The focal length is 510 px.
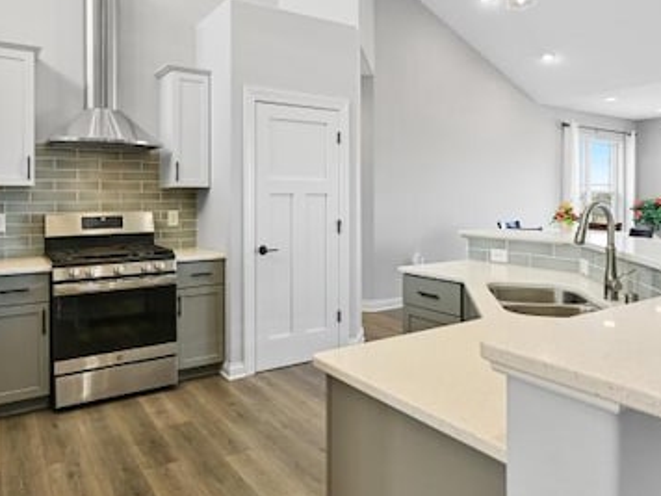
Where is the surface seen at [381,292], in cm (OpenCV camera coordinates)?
(57, 48, 591)

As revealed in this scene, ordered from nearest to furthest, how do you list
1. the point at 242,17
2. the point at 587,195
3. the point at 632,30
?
the point at 242,17, the point at 632,30, the point at 587,195

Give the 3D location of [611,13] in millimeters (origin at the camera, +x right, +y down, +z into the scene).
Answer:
(2818, -2365, 5049)

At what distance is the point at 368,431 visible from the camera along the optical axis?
125 centimetres

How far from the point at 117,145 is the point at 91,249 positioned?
0.78 meters

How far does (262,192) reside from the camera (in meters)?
3.74

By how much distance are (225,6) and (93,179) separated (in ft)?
5.30

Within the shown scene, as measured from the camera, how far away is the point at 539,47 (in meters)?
6.12

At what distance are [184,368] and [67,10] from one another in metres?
2.74

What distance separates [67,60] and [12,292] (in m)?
1.77

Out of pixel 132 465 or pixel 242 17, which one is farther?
pixel 242 17

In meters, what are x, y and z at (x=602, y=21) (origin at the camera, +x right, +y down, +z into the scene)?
(2.81, -2.36, 5.22)

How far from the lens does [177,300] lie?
3523 mm

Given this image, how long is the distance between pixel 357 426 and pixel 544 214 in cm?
734

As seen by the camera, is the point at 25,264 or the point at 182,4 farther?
the point at 182,4

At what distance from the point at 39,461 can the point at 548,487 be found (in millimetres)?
2589

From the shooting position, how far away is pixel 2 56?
10.2 feet

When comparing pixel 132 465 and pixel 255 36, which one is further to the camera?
pixel 255 36

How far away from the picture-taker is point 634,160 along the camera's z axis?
9.19 metres

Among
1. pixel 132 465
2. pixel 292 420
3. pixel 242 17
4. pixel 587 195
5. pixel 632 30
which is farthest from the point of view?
pixel 587 195

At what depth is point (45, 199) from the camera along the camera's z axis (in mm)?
3605

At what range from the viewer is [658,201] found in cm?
878

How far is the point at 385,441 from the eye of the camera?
1.21 meters
